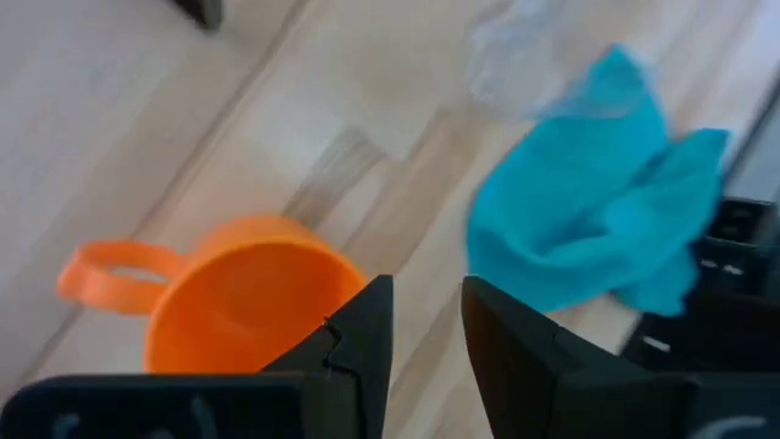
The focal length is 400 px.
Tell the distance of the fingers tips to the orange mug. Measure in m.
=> The orange mug is 0.143m away.
